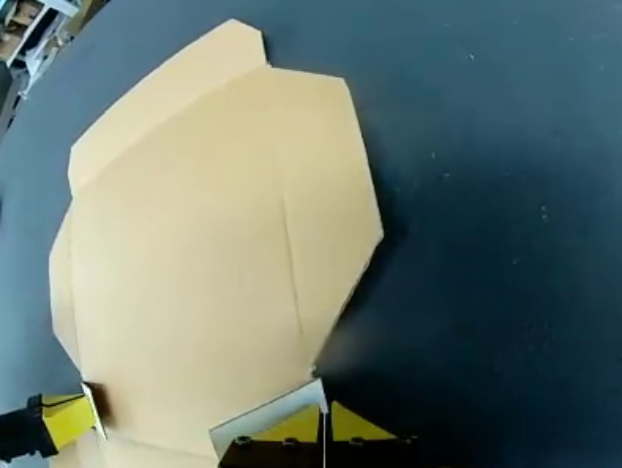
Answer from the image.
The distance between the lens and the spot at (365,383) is 110 mm.
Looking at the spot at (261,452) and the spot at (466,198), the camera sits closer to the spot at (261,452).
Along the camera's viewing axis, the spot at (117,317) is 169 mm out.
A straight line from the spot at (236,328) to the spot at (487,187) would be 113 mm long.
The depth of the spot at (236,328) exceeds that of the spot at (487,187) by 28 mm.
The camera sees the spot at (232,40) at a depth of 165 mm.
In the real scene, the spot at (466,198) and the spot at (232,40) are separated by 151 mm, point to point.
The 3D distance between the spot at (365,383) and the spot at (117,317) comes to 147 mm.
